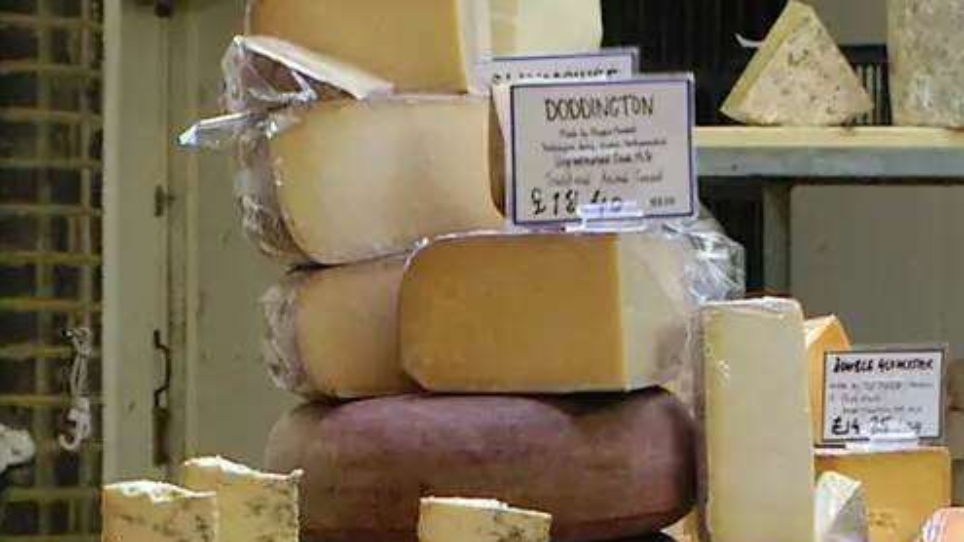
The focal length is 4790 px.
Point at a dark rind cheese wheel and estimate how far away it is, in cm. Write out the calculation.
Pixel: (489, 457)
Opposite edges: (267, 466), (692, 461)
Size in the image = sqrt((692 - 267)**2 + (466 - 461)**2) = 425 px
Physical size ~ 26.6 cm
Distance from the camera = focal length * physical size / size in the image = 4790 * 26.6 / 425 = 299.8 cm
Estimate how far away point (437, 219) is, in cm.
302.2
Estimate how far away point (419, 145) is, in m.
3.007
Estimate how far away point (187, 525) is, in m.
3.117
